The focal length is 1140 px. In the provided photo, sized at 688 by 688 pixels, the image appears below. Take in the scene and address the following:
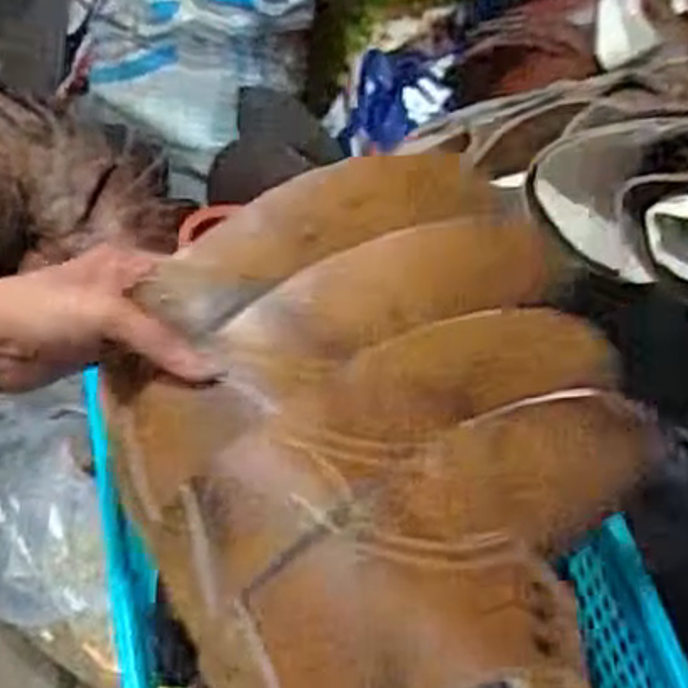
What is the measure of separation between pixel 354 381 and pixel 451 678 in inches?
6.05

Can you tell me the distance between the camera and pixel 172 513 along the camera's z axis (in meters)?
0.545

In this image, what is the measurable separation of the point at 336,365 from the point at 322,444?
0.172ft

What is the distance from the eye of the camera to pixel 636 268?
891 mm

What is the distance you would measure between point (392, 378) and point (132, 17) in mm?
1174

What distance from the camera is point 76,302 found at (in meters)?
0.551

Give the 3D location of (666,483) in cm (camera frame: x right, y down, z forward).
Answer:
(23.9, 10.1, 87.3)

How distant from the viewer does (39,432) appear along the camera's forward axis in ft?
4.331

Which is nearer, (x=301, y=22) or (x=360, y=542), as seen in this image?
(x=360, y=542)

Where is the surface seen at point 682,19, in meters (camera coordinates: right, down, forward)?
(0.379, -0.365, 1.270)

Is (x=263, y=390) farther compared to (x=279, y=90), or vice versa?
(x=279, y=90)

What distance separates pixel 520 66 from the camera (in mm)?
1445

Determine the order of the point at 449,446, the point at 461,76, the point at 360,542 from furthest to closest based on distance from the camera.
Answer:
the point at 461,76 → the point at 449,446 → the point at 360,542

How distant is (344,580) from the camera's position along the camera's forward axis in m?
0.495

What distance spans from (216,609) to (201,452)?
74mm

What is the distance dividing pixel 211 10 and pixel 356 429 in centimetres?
114.4

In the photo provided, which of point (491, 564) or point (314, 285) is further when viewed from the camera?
point (314, 285)

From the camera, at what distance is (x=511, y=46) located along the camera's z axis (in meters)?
1.425

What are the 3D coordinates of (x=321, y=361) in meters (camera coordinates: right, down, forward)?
(-0.012, 0.008, 0.581)

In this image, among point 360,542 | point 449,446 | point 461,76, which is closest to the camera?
point 360,542

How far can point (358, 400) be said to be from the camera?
1.863 ft

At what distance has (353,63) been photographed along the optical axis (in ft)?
5.294

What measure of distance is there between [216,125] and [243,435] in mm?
1165
